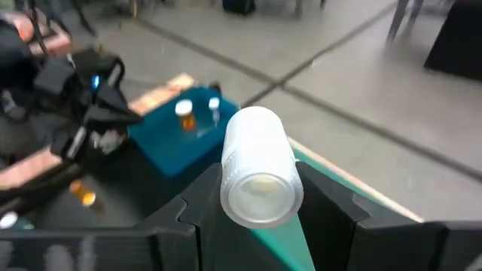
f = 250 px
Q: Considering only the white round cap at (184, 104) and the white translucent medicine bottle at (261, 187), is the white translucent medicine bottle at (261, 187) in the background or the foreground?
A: The foreground.
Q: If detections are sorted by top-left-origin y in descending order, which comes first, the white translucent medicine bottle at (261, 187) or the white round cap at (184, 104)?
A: The white translucent medicine bottle.
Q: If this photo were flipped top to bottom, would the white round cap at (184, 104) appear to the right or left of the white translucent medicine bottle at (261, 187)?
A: Left.
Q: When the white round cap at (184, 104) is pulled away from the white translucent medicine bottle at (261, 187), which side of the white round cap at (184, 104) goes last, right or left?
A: Right.
